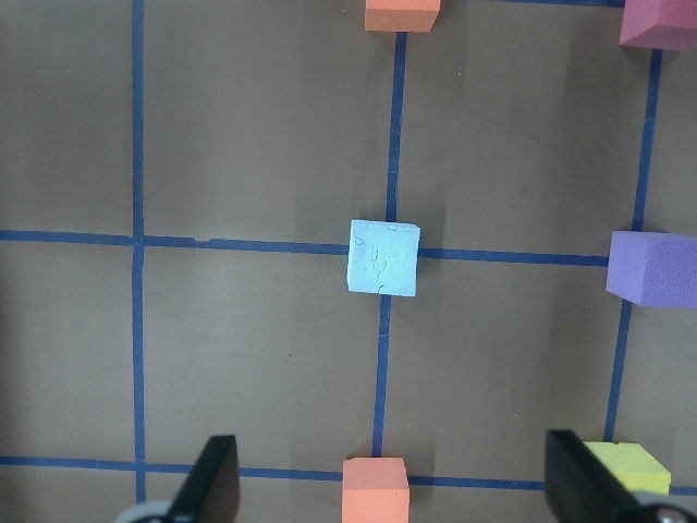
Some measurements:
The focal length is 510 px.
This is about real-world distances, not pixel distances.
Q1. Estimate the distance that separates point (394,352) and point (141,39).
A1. Looks like 38.0 centimeters.

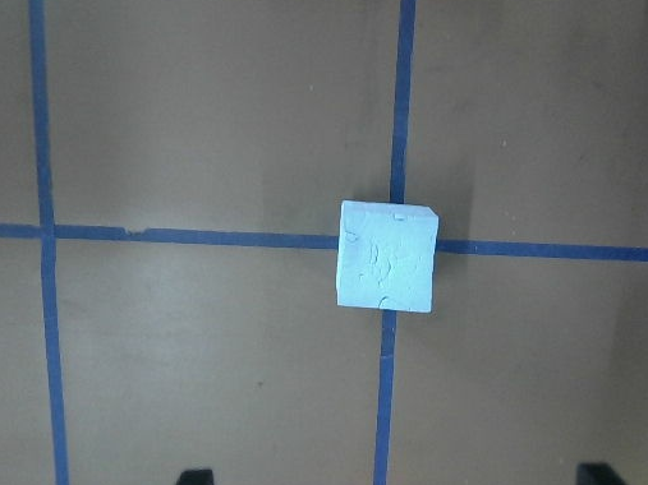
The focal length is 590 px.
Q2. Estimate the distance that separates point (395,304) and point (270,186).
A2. Looks like 12.1 centimeters.

